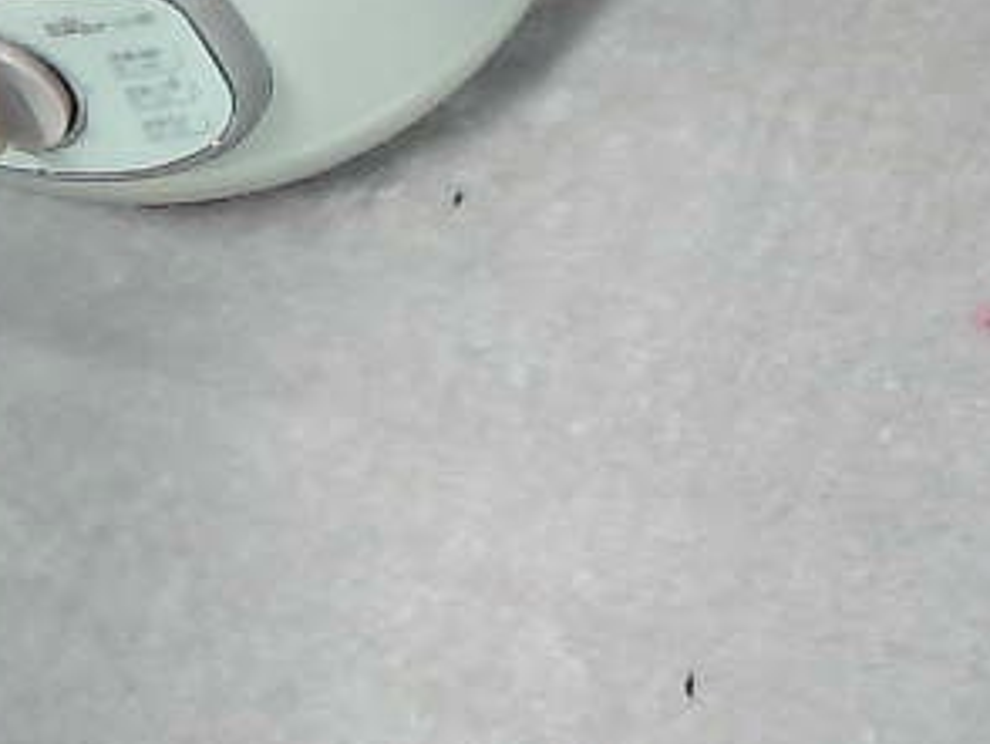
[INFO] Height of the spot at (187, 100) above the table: 2.9 inches.
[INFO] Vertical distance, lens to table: 15.1 inches.
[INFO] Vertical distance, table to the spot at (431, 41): 1.9 inches.
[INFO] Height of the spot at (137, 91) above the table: 3.2 inches.
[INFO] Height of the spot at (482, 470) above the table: 0.0 inches.
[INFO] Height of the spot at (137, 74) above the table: 3.4 inches.
